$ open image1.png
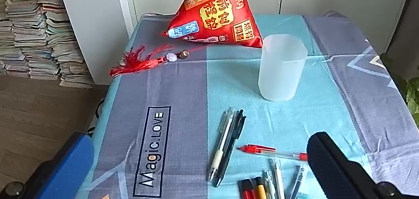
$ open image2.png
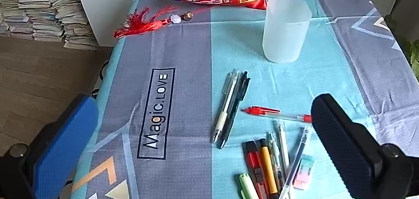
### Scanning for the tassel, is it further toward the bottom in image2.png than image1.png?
no

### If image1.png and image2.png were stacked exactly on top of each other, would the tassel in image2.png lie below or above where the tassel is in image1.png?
above

